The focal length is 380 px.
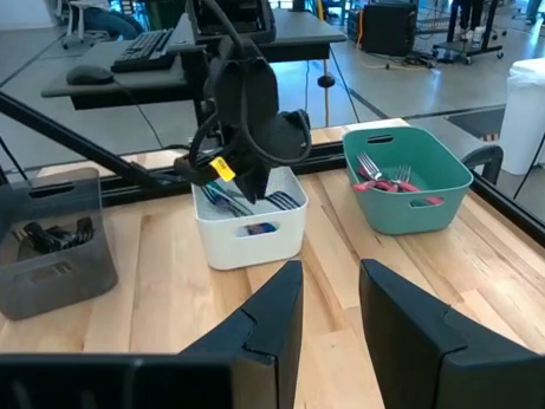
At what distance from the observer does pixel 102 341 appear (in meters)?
0.416

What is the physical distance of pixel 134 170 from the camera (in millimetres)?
620

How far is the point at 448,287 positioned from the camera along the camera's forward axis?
17.33 inches

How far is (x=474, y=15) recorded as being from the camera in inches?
166.15

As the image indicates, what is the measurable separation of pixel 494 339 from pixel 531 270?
49.0 centimetres

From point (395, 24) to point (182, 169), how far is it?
15.123 ft

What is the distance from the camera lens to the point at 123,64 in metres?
1.070

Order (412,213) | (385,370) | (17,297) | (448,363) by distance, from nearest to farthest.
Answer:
(448,363)
(385,370)
(17,297)
(412,213)

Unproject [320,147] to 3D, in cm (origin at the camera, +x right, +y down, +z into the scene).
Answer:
(9.4, -10.9, 72.8)

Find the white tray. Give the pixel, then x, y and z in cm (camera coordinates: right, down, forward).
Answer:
(260, 234), at (-1.2, 3.5, 45.0)

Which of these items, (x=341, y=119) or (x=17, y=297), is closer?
(x=17, y=297)

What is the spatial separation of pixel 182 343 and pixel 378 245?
276 mm

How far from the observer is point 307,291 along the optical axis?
0.454 metres

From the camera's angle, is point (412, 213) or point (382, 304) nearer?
point (382, 304)

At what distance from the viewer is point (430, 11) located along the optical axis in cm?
474.6

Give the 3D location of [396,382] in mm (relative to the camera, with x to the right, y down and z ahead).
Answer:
(25, 36, 75)

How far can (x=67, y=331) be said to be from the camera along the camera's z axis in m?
0.431

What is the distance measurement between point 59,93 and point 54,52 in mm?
4885
